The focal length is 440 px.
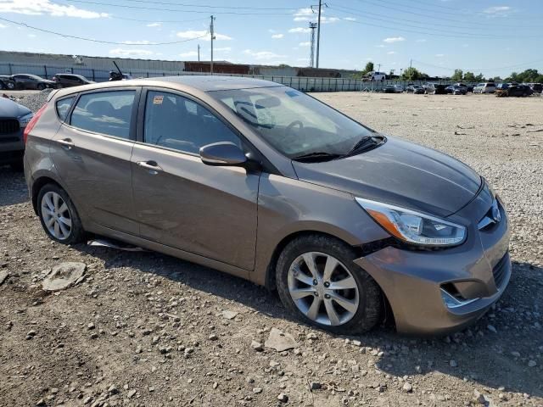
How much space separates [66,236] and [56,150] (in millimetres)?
895

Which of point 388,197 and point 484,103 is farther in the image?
point 484,103

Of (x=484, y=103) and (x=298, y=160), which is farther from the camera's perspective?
(x=484, y=103)

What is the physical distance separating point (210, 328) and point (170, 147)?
147 cm

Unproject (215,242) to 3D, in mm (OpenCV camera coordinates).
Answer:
(-427, 297, 3357)

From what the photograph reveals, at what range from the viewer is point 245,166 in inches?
123

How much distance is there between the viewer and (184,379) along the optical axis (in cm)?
262

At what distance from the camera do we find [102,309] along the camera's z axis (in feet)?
11.1

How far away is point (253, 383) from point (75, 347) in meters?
1.26

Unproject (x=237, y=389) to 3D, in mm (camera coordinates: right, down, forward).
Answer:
(-194, 1080, 2535)

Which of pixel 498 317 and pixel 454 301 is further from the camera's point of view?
pixel 498 317

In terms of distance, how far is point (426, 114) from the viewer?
19.9 m

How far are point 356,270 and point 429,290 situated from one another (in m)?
0.44

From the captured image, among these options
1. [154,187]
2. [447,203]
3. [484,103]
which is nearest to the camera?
[447,203]

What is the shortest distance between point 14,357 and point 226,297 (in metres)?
1.49

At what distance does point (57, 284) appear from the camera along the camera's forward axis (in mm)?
3799

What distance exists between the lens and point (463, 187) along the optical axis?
10.4 feet

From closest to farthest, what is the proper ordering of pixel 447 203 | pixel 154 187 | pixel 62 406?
pixel 62 406, pixel 447 203, pixel 154 187

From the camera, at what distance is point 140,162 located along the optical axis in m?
3.62

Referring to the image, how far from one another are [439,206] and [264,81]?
2336mm

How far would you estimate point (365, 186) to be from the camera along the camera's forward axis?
112 inches

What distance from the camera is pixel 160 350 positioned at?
2889 mm

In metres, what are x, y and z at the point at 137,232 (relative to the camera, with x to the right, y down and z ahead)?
(-1.19, 0.26, 3.87)
